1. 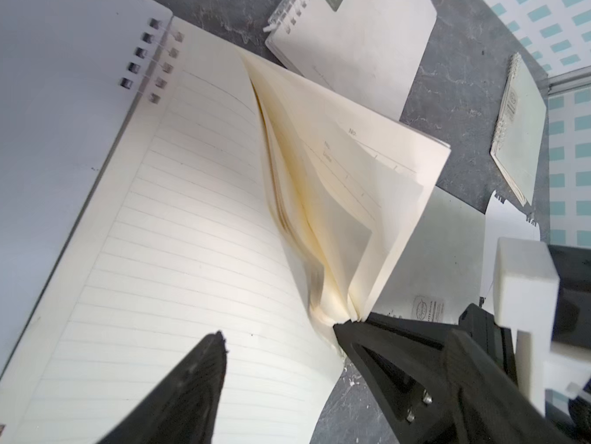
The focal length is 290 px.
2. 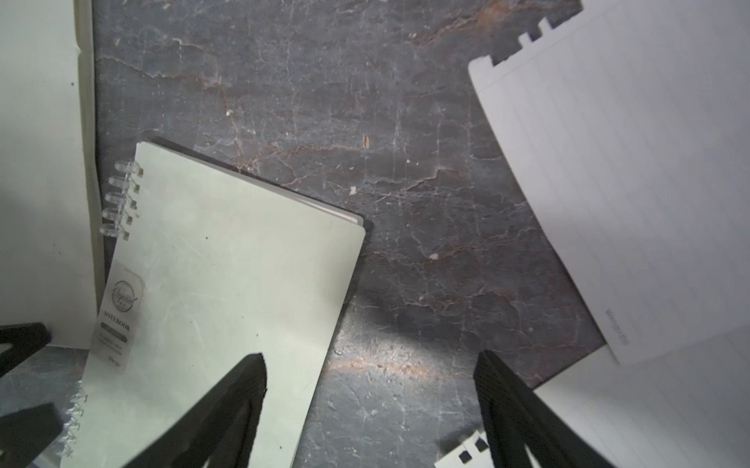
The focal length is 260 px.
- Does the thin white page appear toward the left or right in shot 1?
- Left
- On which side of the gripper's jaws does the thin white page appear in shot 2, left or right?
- Right
